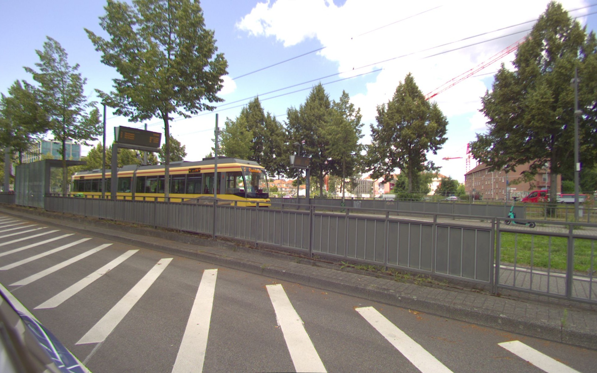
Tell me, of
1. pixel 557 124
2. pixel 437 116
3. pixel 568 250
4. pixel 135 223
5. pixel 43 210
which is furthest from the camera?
pixel 437 116

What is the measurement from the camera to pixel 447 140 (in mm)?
27343

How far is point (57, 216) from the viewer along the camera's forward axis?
1444 cm

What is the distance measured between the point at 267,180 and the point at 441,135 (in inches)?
682

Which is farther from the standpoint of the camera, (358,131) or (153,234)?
(358,131)

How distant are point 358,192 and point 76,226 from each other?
116 ft

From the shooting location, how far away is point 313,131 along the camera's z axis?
101 ft

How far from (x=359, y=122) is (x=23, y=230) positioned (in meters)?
16.9

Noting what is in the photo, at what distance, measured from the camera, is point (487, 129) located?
24.4 metres

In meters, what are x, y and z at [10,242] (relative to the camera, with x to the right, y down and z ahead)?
(-8.35, 1.65, 9.15)

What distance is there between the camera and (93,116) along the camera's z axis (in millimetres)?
15871

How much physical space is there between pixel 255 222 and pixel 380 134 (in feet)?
79.0

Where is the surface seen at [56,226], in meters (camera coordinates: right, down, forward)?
(-9.74, 1.64, 12.71)

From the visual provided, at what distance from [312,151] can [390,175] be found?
26.2ft

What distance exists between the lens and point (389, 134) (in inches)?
1068

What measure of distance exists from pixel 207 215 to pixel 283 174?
30.8 meters

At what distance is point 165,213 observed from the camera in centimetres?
882

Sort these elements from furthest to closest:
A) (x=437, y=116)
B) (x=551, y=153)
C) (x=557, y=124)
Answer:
(x=437, y=116), (x=551, y=153), (x=557, y=124)

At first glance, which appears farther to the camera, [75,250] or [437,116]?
[437,116]

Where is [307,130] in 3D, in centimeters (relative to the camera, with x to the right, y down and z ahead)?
(147, -555, 3208)

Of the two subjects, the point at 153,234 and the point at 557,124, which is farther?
the point at 557,124

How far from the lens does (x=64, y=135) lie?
15646 mm

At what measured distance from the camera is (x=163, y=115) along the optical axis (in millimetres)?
9743
